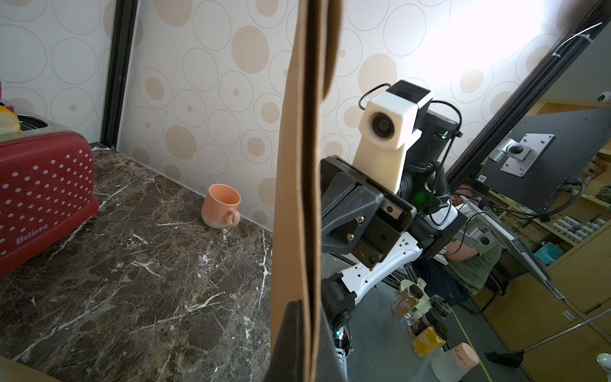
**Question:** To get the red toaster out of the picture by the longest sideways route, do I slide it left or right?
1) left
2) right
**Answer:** 2

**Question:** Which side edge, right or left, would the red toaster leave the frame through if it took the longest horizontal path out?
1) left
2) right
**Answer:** 2

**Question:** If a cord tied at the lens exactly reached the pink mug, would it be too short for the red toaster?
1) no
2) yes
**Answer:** 1

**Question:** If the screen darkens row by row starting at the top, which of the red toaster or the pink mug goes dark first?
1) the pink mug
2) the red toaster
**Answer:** 2

